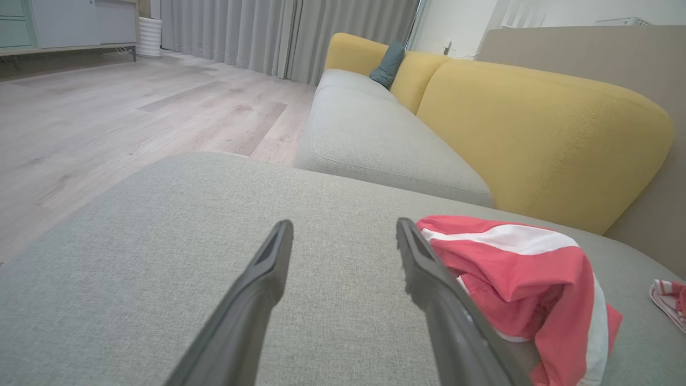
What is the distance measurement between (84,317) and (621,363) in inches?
19.79

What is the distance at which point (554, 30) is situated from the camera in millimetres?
1069

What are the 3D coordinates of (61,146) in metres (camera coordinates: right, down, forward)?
(-1.113, -0.232, 0.978)

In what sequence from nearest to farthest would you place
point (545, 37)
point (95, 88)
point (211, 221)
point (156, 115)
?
point (211, 221)
point (545, 37)
point (156, 115)
point (95, 88)

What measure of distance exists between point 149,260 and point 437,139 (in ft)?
3.244

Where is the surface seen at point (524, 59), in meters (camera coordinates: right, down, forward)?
(0.881, -0.701, 1.228)

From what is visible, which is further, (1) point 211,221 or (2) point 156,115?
(2) point 156,115

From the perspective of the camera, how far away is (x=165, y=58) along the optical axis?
2.790m

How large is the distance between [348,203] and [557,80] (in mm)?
755

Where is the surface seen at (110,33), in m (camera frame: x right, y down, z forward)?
(-1.871, -1.382, 1.993)

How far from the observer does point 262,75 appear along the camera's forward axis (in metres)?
3.257

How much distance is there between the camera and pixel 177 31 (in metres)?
3.164

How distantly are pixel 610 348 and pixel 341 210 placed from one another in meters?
0.320

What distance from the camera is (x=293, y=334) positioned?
0.211 meters

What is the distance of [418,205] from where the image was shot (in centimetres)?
45.2

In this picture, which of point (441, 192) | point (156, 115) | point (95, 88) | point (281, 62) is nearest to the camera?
point (441, 192)

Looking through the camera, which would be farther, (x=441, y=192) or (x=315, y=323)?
(x=441, y=192)

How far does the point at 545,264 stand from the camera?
0.216 metres

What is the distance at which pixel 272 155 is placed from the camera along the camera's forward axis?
54.18 inches

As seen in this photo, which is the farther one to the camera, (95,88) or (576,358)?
(95,88)

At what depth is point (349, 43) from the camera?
8.402 feet

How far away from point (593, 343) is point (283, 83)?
3492 mm

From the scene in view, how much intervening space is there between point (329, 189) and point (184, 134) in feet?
4.057
